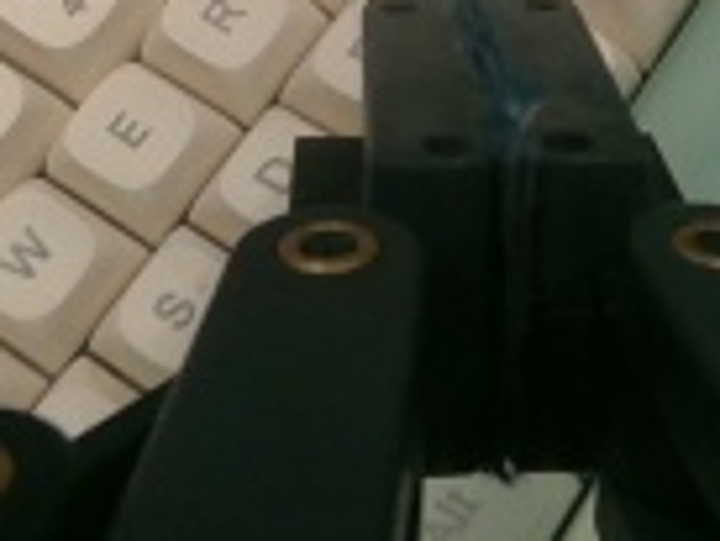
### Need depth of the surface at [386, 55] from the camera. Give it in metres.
0.099 metres

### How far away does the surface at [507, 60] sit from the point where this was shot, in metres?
0.098 metres

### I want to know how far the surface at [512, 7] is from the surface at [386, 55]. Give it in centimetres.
1.6 centimetres

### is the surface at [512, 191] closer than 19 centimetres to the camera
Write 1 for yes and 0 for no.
1

